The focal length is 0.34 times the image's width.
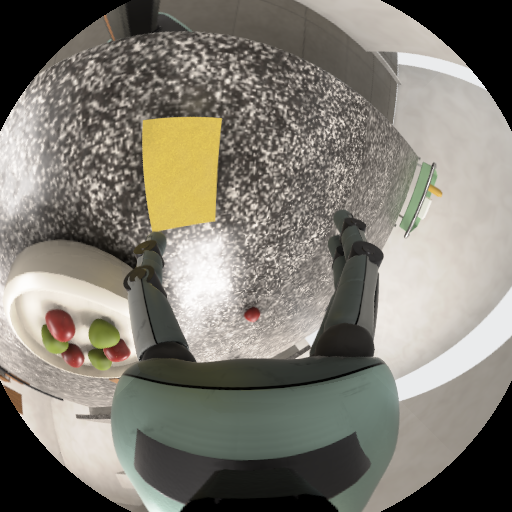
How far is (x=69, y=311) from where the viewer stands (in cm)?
14.0

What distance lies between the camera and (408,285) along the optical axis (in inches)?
85.00

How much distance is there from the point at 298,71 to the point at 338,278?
1.029ft

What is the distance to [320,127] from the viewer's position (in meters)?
0.241

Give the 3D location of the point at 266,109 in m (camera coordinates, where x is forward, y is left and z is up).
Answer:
(0.186, -0.015, 0.214)

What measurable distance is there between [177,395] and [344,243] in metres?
0.100

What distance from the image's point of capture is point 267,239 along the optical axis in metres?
0.354

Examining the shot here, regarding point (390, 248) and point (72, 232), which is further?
point (390, 248)

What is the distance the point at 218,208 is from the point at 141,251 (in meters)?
0.177

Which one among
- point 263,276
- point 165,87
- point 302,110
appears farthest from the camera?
point 263,276

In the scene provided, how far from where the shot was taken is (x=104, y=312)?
0.181 m

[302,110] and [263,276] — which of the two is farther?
[263,276]

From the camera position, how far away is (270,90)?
16.6 cm

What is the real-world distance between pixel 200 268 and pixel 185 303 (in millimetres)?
102

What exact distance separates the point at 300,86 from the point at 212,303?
480 mm

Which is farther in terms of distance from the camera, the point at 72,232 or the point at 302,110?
the point at 302,110

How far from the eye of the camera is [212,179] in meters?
0.195

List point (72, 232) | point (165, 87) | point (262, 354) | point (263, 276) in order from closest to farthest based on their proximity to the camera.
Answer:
point (165, 87) → point (72, 232) → point (263, 276) → point (262, 354)

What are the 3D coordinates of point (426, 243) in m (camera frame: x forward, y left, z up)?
(1.746, -2.689, 0.197)

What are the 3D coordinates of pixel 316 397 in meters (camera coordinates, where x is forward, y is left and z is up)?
(0.023, -0.011, -0.026)

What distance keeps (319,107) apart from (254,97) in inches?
5.22

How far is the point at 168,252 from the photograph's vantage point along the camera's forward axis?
256 mm

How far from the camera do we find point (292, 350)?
2744 millimetres
